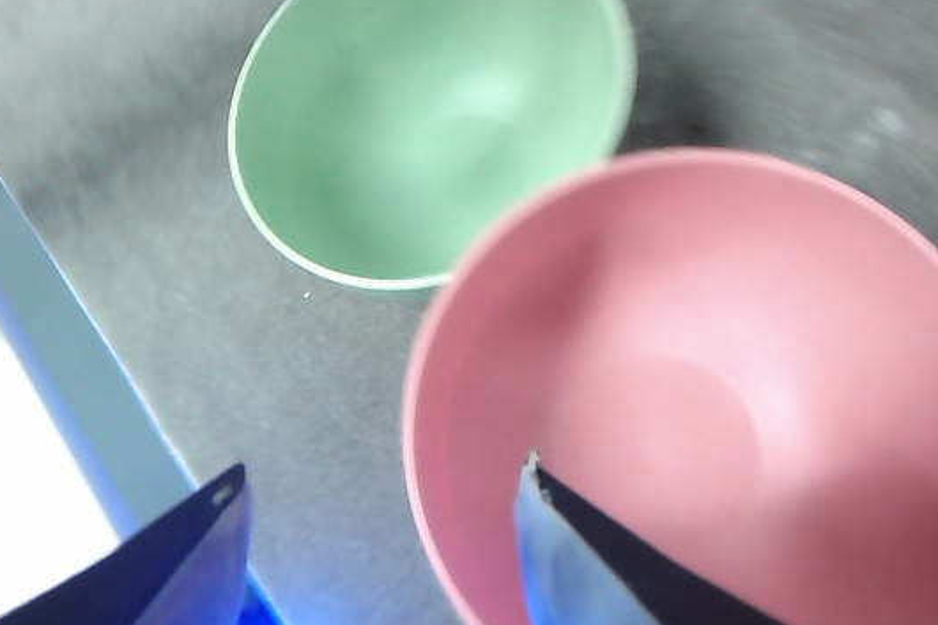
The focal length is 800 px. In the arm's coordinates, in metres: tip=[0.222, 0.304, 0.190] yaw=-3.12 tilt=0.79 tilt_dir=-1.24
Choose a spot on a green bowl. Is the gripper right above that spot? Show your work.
Green bowl: at (434, 94)
Where the gripper would land: (520, 575)
Offset right in the picture ≈ -0.025 m
Offset up in the picture ≈ 0.201 m
Picture right, in the arm's axes = (cos(yaw), sin(yaw)) = (cos(-3.12), sin(-3.12)) = (-1.000, -0.022)
Picture up, in the arm's axes = (-sin(yaw), cos(yaw)) = (0.022, -1.000)
Move = offset right * picture right + offset up * picture up = -0.025 * (-1.000, -0.022) + 0.201 * (0.022, -1.000) = (0.029, -0.200) m
New position = tip + move = (0.222, 0.304) + (0.029, -0.200) = (0.251, 0.104) m
Length of the move = sqrt(0.029^2 + (-0.200)^2) = 0.202 m
Lined up (within 0.02 m)? 0.202 >= 0.02, so no
